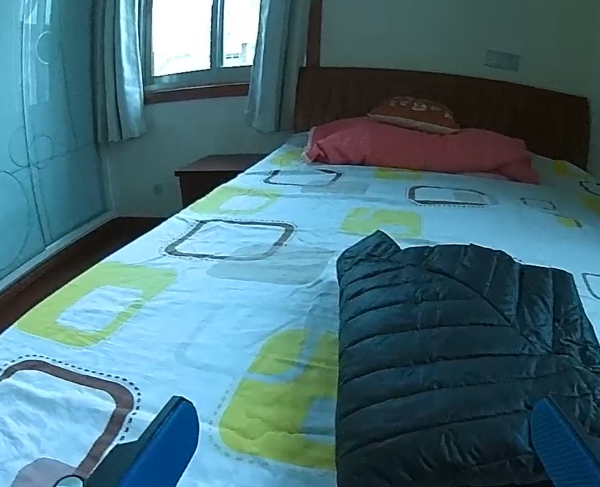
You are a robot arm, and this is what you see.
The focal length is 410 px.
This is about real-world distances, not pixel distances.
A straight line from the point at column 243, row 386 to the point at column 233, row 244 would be 40.7 cm long.
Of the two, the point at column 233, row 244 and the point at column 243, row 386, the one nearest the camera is the point at column 243, row 386.
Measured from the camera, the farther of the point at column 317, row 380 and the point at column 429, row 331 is the point at column 317, row 380.
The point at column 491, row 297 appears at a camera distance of 39.1 cm.
